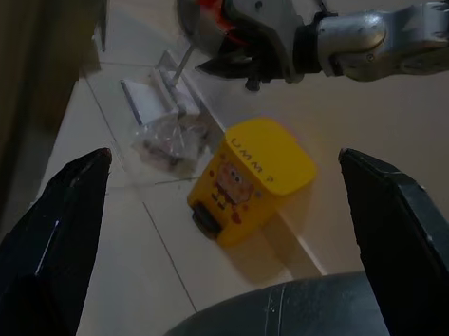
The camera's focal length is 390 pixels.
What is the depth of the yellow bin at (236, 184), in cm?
93.4
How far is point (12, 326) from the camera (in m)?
0.07
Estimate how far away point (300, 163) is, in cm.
91.5
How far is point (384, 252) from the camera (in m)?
0.09
